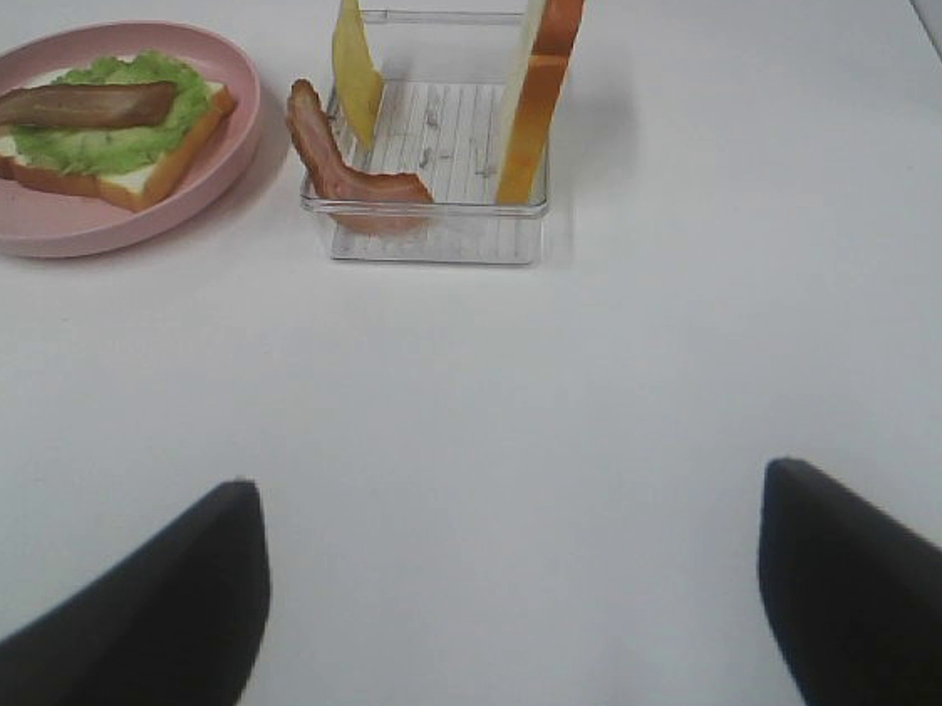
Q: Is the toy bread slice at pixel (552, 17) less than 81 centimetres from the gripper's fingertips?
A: Yep.
